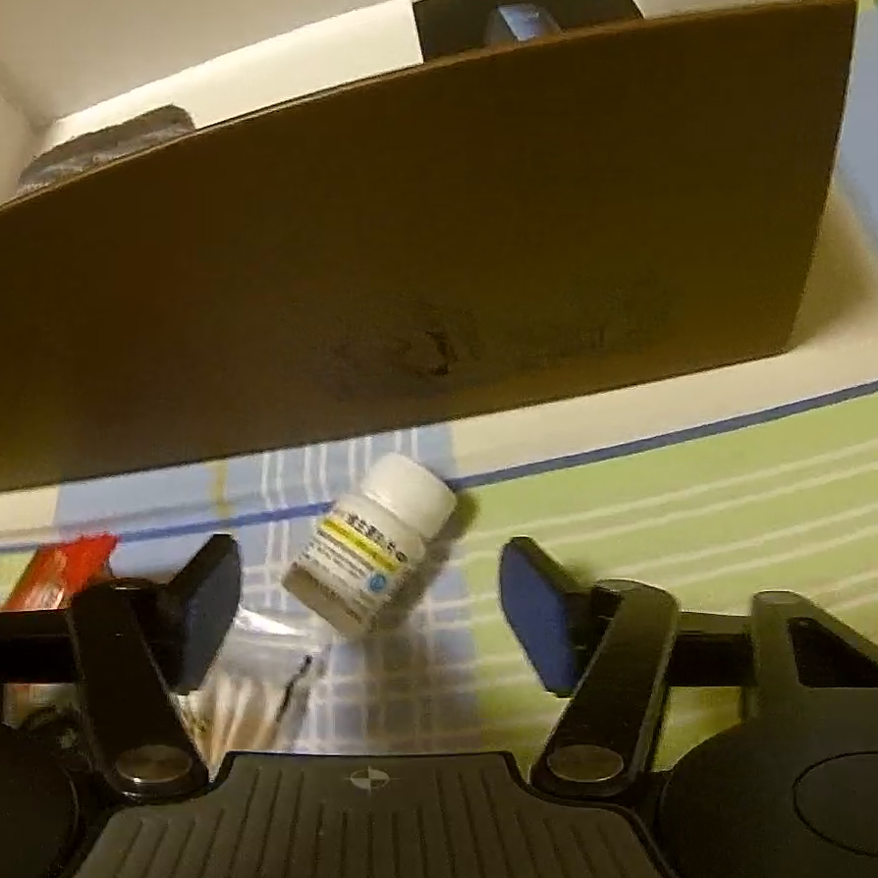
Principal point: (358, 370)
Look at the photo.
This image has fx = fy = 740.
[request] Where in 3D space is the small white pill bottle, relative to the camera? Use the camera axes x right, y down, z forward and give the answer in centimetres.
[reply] (0.0, 4.3, 18.3)
